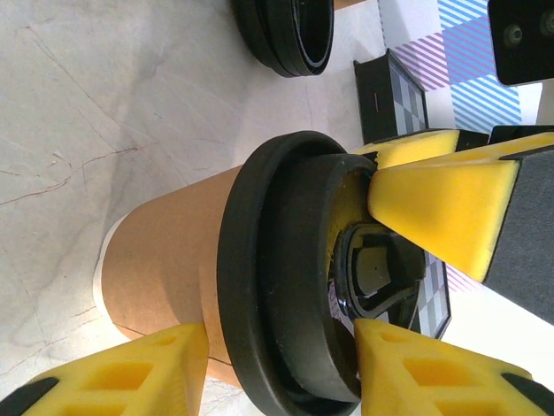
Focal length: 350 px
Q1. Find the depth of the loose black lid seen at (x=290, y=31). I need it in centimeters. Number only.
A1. 21.0

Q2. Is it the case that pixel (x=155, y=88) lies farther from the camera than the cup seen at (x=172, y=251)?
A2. yes

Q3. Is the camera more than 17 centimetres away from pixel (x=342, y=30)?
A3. yes

